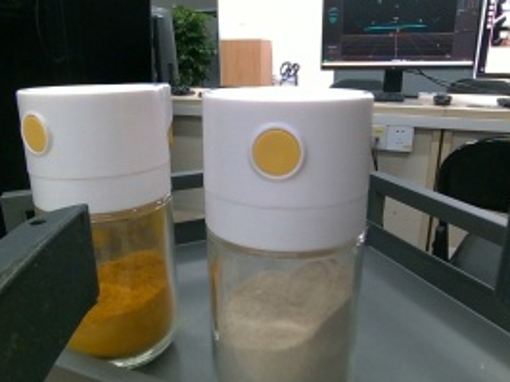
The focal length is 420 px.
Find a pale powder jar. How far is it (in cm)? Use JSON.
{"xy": [286, 250], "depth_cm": 14.6}
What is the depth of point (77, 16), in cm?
139.7
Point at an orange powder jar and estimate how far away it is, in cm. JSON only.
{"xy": [110, 221], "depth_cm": 18.1}
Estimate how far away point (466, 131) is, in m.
1.360
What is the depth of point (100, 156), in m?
0.172
